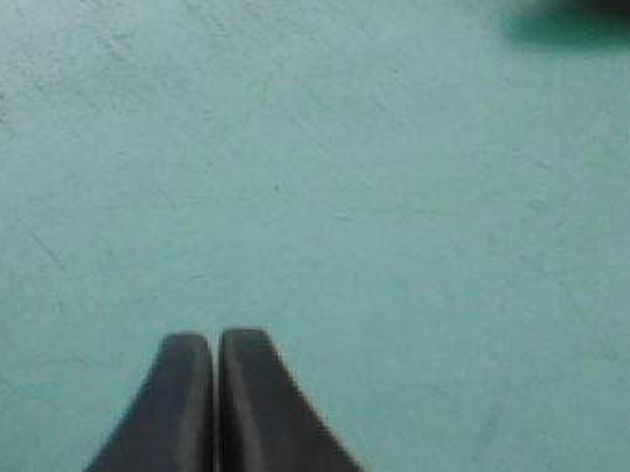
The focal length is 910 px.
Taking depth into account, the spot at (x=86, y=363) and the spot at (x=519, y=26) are 26.4 cm apart.
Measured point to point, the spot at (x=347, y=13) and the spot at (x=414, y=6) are 3.3 cm apart.
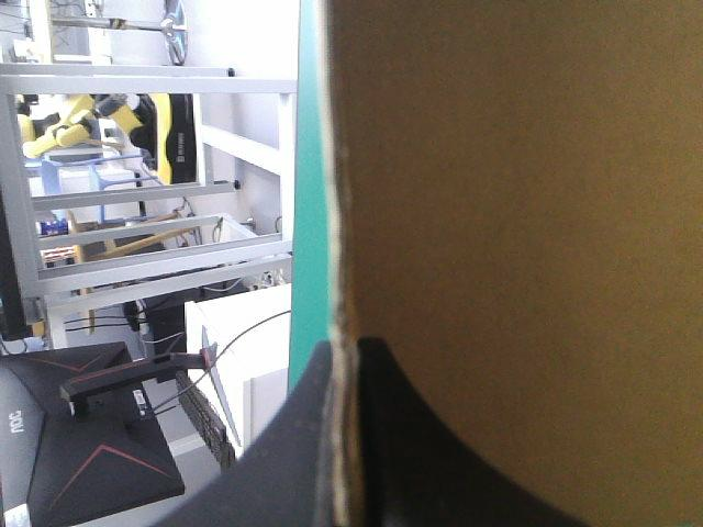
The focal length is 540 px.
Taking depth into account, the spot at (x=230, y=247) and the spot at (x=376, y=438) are 206.2 cm apart.
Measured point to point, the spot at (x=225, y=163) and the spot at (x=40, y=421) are 149.7 cm apart.
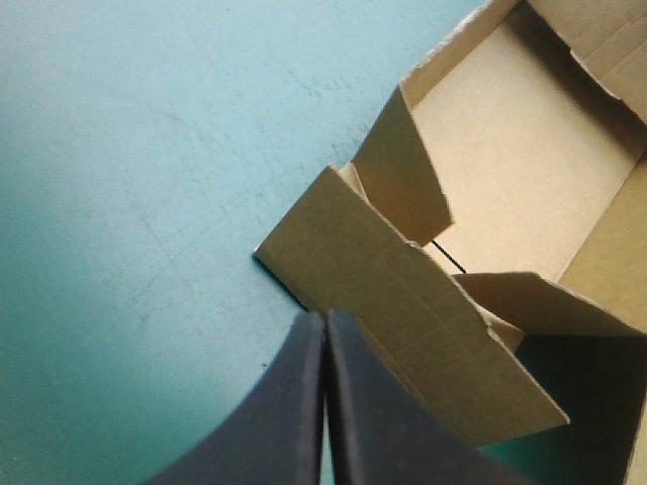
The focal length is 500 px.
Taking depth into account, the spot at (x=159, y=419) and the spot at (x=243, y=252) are 11.2 cm apart.
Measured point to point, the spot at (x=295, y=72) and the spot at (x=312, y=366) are 34.3 cm apart.
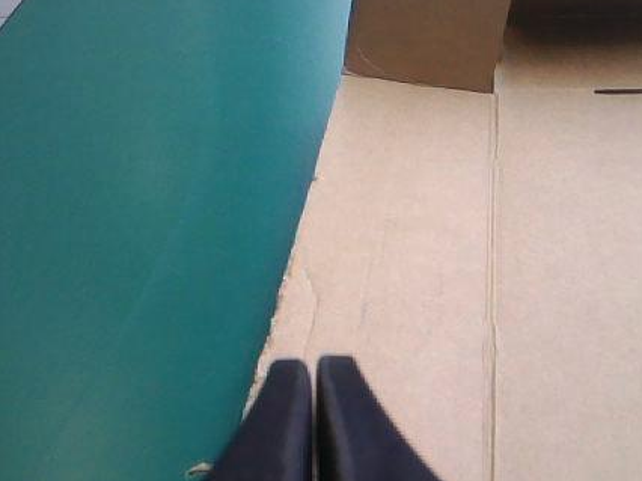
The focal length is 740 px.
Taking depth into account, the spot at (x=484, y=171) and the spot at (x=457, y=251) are 7.2 cm apart.
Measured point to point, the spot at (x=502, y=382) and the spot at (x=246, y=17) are 38.1 cm apart.
